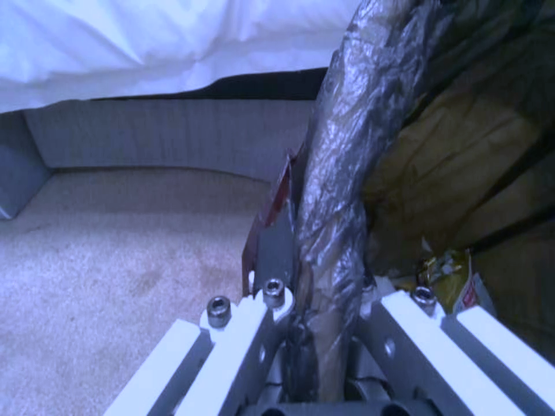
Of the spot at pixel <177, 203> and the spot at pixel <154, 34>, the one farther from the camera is the spot at pixel <177, 203>.
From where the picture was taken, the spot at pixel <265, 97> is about 19.1 in away.
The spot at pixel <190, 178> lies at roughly 26.5 in from the camera.
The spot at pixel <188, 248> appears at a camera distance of 21.7 in.
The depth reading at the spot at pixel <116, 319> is 18.0 in.
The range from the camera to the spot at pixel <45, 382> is 15.7 in.
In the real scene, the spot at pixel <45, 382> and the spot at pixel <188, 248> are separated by 10.0 in, point to point.
